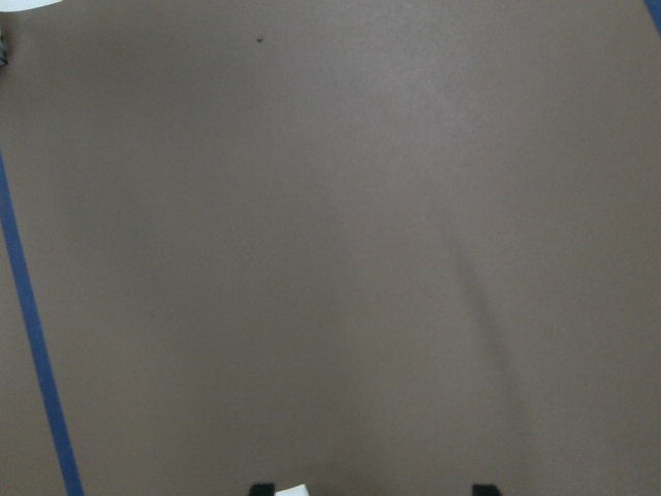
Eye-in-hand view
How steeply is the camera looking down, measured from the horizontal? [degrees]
79
